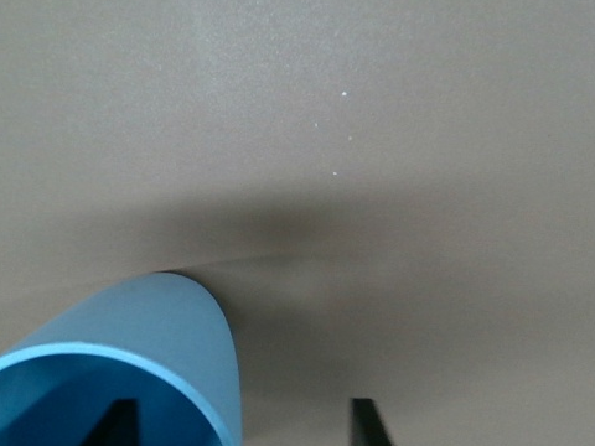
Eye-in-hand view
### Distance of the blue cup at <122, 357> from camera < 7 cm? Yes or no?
No

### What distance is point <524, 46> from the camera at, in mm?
Approx. 201 mm

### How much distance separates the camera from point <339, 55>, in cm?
Approx. 19.5 cm

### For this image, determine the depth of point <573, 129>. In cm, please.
Approx. 20.9 cm

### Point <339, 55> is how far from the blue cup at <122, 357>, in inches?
Approx. 5.6 in

